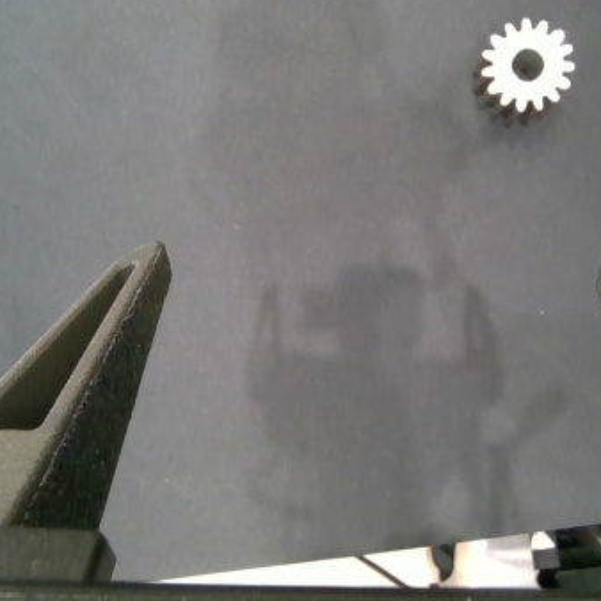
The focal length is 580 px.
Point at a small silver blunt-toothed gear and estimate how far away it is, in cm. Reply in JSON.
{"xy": [523, 68], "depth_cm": 28.3}
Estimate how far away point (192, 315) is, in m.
0.304
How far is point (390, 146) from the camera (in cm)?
29.5
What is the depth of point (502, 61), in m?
0.266
